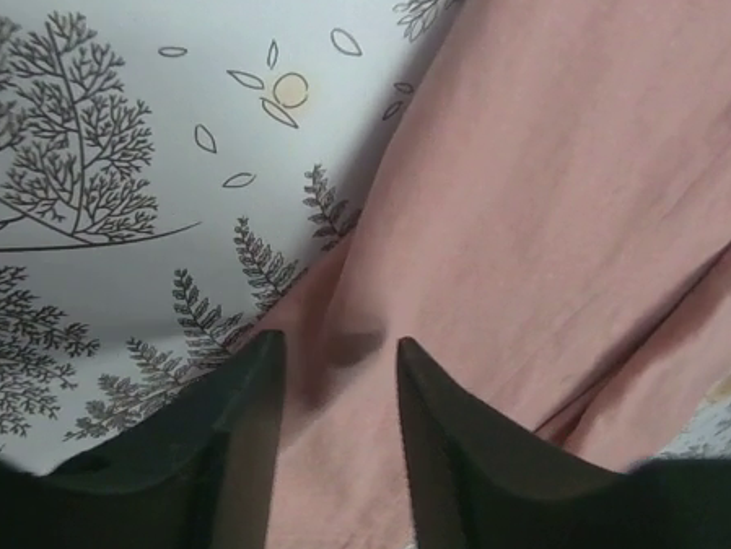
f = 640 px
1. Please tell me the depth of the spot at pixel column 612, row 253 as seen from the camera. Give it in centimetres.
19.9 cm
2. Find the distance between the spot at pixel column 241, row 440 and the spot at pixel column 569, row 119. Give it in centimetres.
11.4 cm
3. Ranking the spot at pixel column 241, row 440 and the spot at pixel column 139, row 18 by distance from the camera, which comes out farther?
The spot at pixel column 139, row 18
